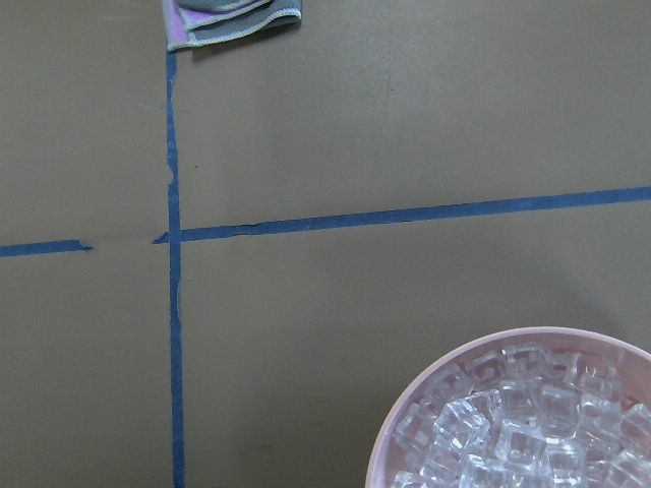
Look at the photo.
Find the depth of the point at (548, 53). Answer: 14.7 in
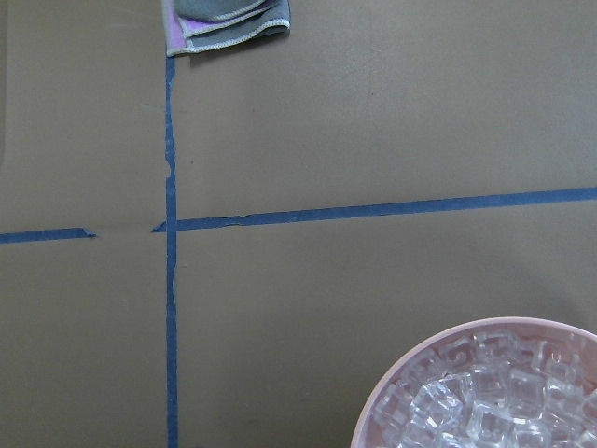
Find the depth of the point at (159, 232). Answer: 15.6 in
